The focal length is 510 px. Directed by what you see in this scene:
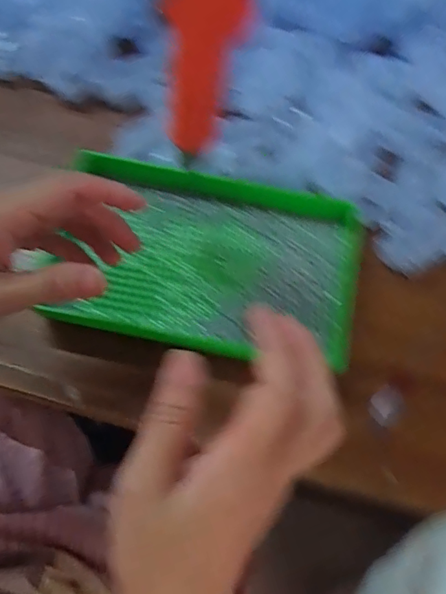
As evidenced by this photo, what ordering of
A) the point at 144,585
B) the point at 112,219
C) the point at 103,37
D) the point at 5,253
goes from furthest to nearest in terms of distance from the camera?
1. the point at 103,37
2. the point at 112,219
3. the point at 5,253
4. the point at 144,585

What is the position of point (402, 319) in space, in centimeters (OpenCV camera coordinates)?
(15.2, 1.9, 42.8)

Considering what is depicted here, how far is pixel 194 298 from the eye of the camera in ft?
1.401

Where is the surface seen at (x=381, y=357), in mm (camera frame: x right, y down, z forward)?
(131, 49, 419)

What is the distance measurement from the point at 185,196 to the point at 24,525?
30.6 centimetres

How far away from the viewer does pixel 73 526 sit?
1.449 feet

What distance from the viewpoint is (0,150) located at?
1.582 feet

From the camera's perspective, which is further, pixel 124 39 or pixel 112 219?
pixel 124 39

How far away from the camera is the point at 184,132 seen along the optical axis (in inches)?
12.62

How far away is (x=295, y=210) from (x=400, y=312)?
0.125 m

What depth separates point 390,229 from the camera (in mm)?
440

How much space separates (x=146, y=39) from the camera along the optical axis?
19.42 inches

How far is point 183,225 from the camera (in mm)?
446

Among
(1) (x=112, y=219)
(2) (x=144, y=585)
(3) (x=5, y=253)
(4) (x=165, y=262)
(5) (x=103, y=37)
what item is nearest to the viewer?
(2) (x=144, y=585)

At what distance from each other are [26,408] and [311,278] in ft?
0.893

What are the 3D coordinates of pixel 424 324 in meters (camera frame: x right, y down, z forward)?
(0.171, 0.023, 0.430)

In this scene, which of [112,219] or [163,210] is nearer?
[112,219]

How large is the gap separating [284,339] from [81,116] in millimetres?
359

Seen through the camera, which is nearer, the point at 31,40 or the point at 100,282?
the point at 100,282

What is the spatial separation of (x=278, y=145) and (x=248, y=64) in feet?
0.269

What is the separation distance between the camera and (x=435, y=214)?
0.454m

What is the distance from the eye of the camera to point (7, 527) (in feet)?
1.419

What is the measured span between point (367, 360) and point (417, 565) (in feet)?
0.492
